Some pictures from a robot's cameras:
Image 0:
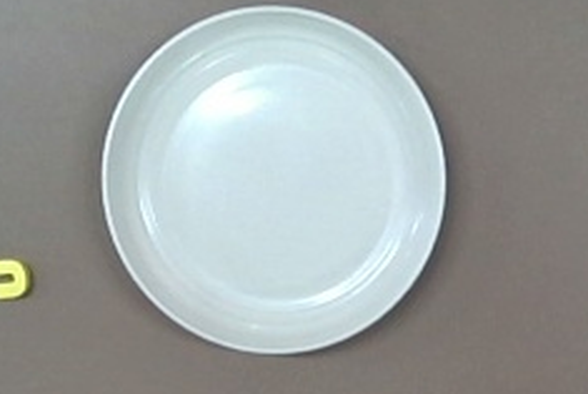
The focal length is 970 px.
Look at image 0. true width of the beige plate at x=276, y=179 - 0.200 meters.
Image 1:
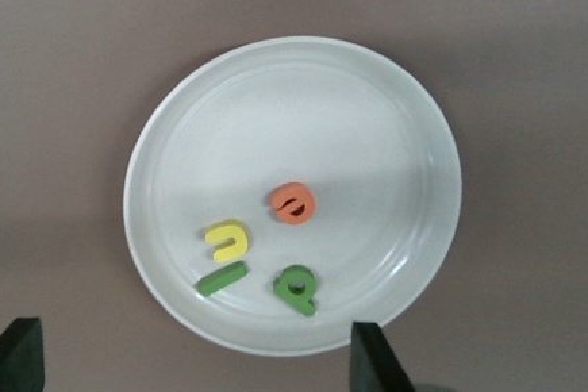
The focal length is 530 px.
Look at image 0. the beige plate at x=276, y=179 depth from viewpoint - 0.579 meters.
